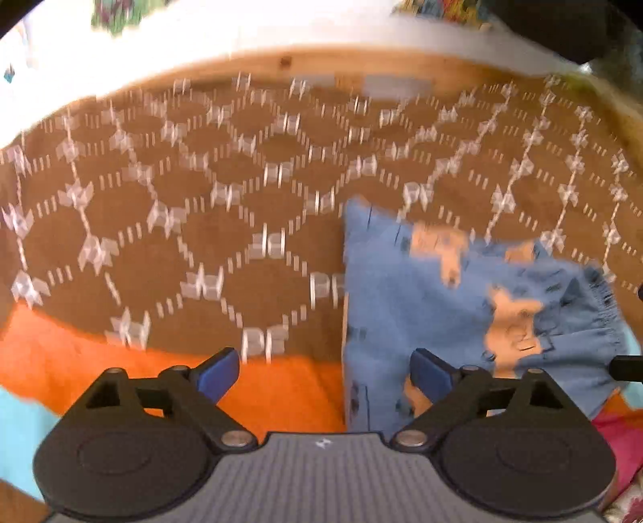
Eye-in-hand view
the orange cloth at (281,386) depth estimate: 0.161 metres
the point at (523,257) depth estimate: 0.205 metres
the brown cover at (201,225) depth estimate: 0.239 metres
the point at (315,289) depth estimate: 0.212 metres
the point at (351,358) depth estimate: 0.157 metres
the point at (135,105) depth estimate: 0.306 metres
